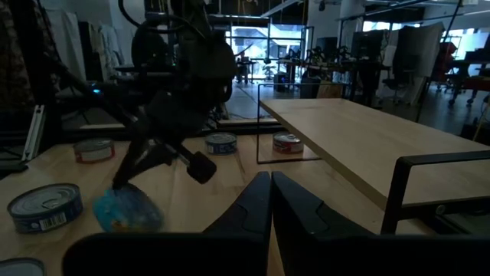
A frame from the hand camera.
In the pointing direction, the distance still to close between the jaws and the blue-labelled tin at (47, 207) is 20 cm.
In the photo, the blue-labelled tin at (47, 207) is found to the left of the gripper.
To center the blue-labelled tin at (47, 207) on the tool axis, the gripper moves 29 cm left and 16 cm down.
